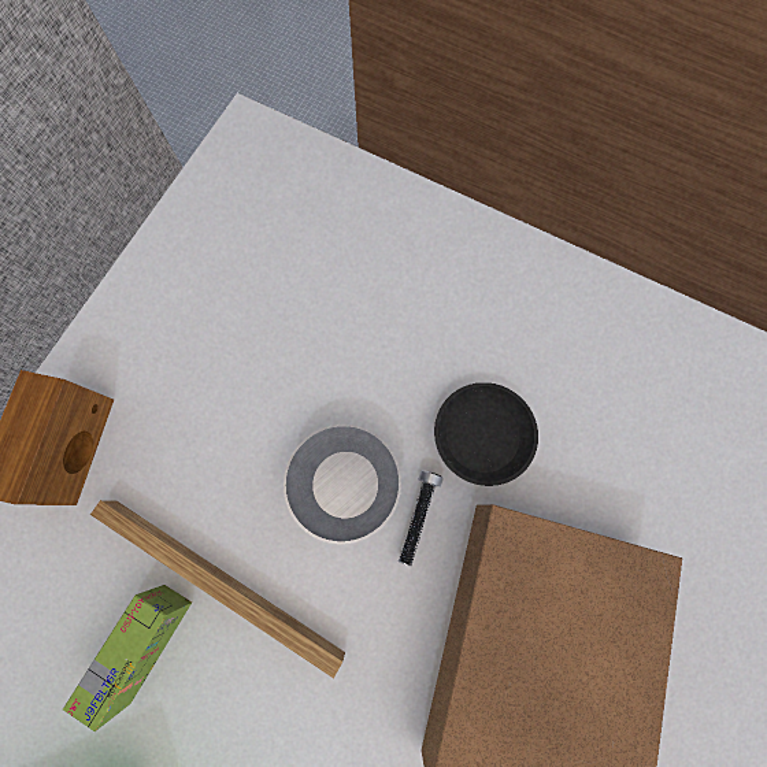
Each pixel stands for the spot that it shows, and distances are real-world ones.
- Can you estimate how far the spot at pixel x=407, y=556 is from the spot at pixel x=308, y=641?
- 8.8cm
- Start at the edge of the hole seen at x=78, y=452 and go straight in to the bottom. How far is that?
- 1.4cm
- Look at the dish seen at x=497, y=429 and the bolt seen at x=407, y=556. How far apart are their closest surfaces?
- 0.8cm
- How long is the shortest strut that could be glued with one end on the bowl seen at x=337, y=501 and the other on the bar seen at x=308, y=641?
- 6.1cm
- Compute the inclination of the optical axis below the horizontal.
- 76 deg
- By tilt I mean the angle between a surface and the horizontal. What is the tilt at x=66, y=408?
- 90 deg
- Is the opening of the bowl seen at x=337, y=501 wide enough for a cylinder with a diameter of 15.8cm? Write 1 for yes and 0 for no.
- 0
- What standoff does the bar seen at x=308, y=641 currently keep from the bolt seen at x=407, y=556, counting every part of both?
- 7.4cm
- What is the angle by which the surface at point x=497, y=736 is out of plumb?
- 90 deg
